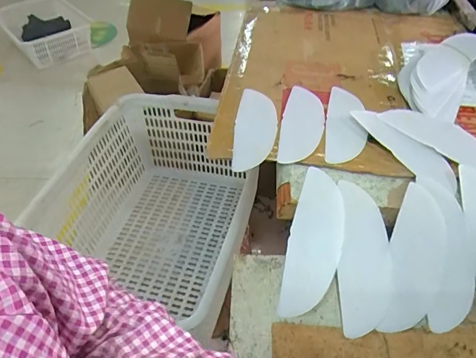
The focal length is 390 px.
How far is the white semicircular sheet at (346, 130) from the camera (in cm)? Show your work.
Edge pixels: (338, 87), (335, 164)
Real size ≈ 12.3 cm
Apparent size = √((338 - 335)² + (164 - 87)²) = 77 px
Depth = focal length · real size / apparent size = 390 · 12.3 / 77 = 62.3 cm
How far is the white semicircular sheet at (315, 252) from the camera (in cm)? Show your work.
Edge pixels: (320, 169), (290, 318)
Real size ≈ 19.5 cm
Apparent size = √((320 - 290)² + (318 - 169)²) = 152 px
Depth = focal length · real size / apparent size = 390 · 19.5 / 152 = 50.0 cm
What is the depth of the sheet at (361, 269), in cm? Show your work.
Edge pixels: (353, 183), (352, 338)
Real size ≈ 19.7 cm
Apparent size = √((353 - 352)² + (338 - 183)²) = 155 px
Depth = focal length · real size / apparent size = 390 · 19.7 / 155 = 49.6 cm
